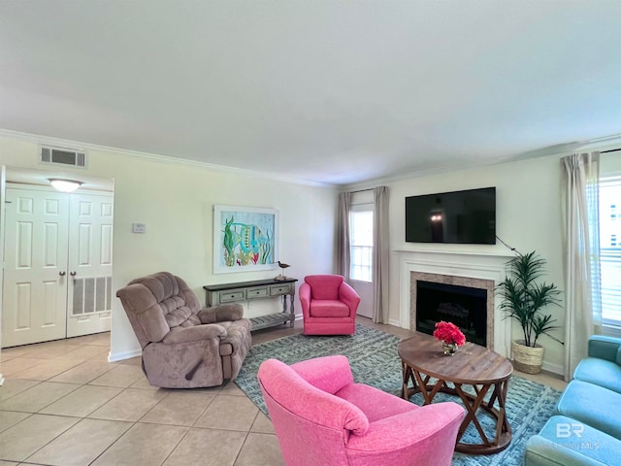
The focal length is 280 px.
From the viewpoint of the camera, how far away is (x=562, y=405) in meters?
1.71

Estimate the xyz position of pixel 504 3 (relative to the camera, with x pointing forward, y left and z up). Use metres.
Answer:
(1.20, -0.82, 0.98)

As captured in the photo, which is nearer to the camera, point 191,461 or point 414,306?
point 191,461

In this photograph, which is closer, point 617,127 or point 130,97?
point 130,97

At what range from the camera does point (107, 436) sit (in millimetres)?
2033

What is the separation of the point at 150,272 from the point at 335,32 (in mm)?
3394

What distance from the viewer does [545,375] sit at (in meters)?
3.06

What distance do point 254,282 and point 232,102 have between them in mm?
2767

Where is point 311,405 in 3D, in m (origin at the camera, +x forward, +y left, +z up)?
(1.11, -0.01, -0.68)

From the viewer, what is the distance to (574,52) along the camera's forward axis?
152cm

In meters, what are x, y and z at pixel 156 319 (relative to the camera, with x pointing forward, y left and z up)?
(2.62, 1.42, -0.80)

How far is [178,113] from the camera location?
2330 mm

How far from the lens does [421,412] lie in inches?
51.5

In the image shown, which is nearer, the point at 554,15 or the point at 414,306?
the point at 554,15

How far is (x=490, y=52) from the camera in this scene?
1.52m

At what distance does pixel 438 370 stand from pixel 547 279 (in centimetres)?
219

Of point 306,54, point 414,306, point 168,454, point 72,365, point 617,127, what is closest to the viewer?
point 306,54

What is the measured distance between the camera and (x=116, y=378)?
2.90 metres

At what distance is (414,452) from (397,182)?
4158 millimetres

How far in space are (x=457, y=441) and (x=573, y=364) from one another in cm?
193

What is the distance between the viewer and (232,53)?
5.10ft

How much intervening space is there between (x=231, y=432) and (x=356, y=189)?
430 cm

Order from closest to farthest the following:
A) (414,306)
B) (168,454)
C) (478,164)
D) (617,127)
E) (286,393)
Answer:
1. (286,393)
2. (168,454)
3. (617,127)
4. (478,164)
5. (414,306)
